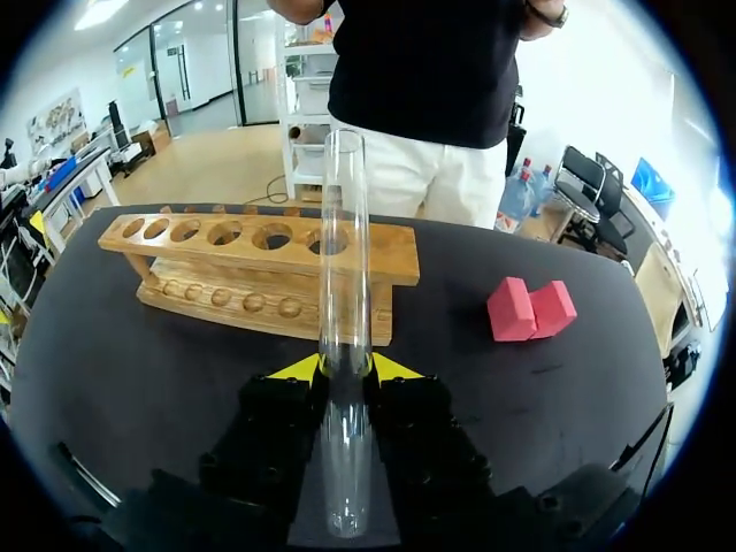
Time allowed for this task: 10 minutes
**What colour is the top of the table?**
The table top is dark grey or black.

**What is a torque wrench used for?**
A torque wrench is used to tighten bolts or nuts to a set torque.

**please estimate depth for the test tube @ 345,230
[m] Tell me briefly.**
0.101 m.

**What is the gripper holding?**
The gripper is holding a clear test tube.

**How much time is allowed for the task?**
10 minutes

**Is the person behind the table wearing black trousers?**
No, the person's trousers are white.

